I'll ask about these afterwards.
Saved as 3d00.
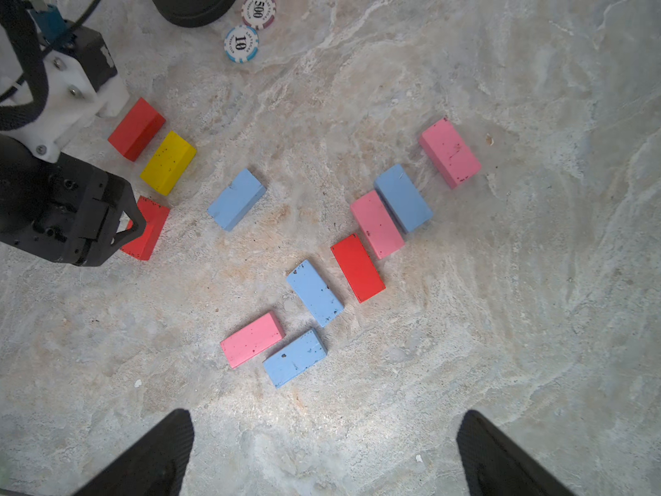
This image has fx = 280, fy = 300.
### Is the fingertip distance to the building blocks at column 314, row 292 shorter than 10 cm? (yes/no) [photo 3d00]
no

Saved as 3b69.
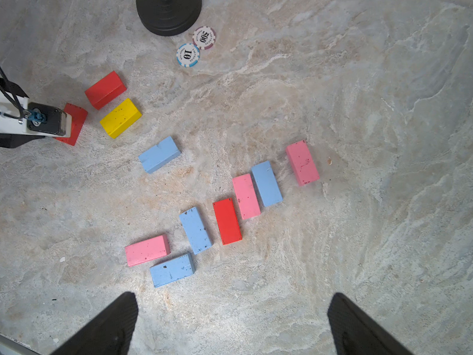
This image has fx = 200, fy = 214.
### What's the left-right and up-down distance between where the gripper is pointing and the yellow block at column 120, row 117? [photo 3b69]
left by 18.2 cm, up by 3.3 cm

